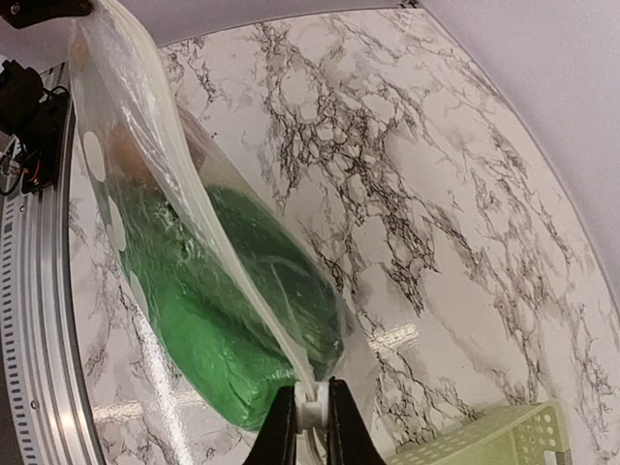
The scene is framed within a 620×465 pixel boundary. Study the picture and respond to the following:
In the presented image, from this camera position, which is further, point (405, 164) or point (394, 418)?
point (405, 164)

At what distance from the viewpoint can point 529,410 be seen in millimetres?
229

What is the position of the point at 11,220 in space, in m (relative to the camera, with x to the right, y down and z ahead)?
(-0.434, -0.015, 0.367)

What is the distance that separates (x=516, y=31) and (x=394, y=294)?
48.2 centimetres

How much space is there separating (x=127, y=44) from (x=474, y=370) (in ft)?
1.322

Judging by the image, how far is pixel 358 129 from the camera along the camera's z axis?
0.432 m

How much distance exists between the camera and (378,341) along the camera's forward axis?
0.328 metres

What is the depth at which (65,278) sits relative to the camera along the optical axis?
13.42 inches

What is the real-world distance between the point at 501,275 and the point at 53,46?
0.862 meters

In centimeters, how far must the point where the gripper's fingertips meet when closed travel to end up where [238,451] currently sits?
26.0

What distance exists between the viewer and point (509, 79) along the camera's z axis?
1.545 ft

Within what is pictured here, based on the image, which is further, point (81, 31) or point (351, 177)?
point (351, 177)

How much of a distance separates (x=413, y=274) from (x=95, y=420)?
1.297 feet

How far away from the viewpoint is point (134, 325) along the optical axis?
32.5 centimetres

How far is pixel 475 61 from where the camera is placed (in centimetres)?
51.5

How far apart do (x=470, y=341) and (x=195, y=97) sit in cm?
48.8

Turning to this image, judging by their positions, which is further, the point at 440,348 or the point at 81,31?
the point at 440,348

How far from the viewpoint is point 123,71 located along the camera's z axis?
0.109m

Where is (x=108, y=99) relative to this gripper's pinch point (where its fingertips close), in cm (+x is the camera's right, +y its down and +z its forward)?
(-8.7, -11.0, 3.0)

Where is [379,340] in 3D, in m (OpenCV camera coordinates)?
(0.080, 0.114, 0.328)

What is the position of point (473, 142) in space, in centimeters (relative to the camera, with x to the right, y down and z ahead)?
(25.0, -12.7, 43.3)

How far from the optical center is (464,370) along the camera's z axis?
1.033ft

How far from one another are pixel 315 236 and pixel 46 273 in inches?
13.69

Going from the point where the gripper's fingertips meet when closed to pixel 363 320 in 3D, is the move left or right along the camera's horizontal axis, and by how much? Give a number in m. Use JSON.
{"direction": "right", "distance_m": 0.063}

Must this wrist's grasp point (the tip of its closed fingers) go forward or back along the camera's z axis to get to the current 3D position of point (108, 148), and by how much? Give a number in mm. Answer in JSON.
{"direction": "forward", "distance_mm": 47}

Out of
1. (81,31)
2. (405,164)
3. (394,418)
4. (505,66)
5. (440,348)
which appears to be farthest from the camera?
(505,66)

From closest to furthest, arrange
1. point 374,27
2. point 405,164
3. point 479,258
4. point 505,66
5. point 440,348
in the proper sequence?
point 440,348 < point 479,258 < point 405,164 < point 505,66 < point 374,27
